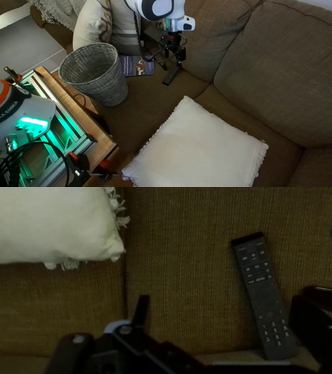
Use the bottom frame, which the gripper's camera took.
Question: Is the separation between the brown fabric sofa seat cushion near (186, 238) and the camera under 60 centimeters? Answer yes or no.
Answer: yes

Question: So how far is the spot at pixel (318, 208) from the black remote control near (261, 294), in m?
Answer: 0.137 meters

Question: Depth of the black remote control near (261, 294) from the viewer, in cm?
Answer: 35.7 centimeters

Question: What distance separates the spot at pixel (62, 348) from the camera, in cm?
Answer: 10.2 centimeters

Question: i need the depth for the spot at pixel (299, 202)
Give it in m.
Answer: 0.344 meters

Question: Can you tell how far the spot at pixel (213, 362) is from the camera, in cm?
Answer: 37.9 centimeters

